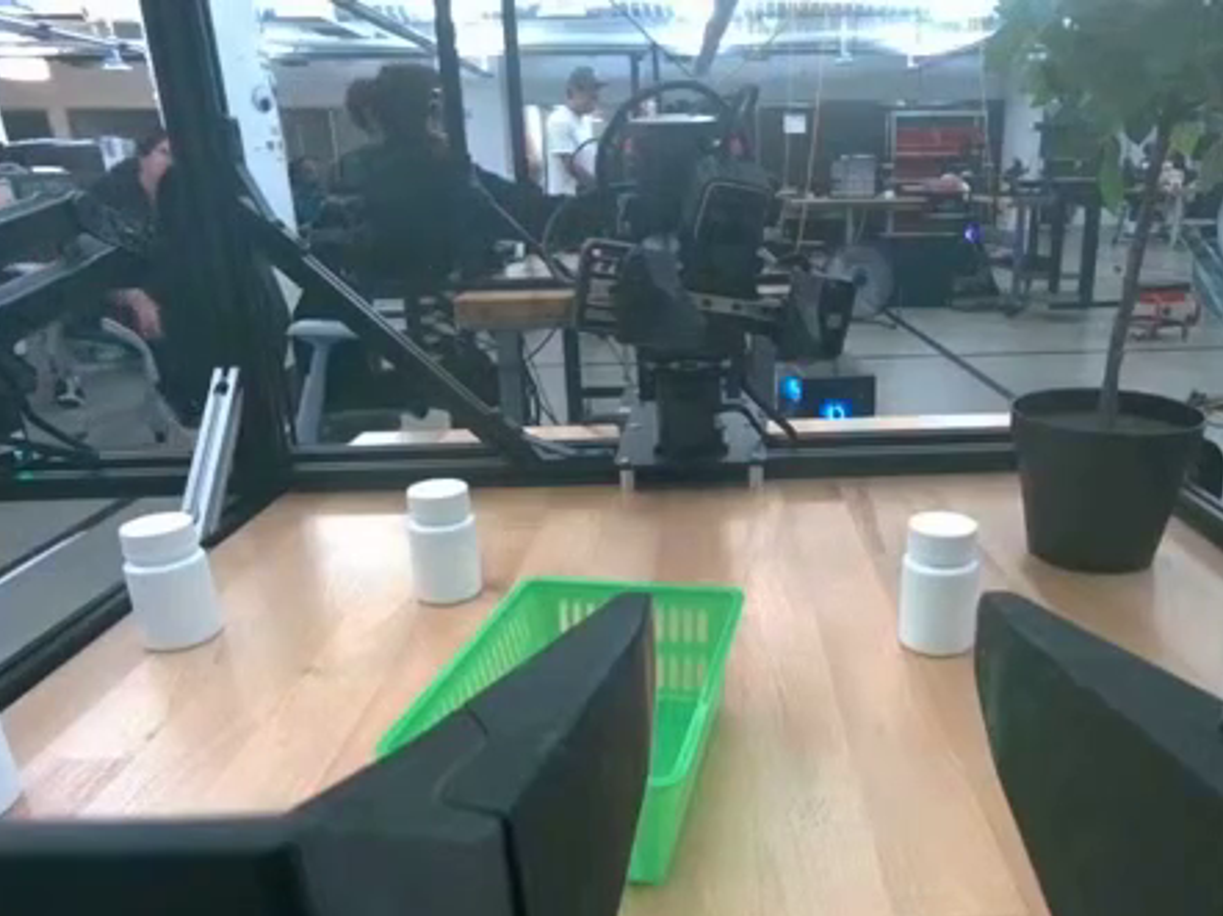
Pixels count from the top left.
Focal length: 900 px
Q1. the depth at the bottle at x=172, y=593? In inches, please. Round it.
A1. 20 inches

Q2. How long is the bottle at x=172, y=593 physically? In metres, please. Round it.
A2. 0.08 metres

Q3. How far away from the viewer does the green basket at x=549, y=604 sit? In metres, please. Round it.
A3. 0.43 metres

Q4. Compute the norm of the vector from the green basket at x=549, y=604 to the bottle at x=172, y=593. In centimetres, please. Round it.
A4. 24 centimetres

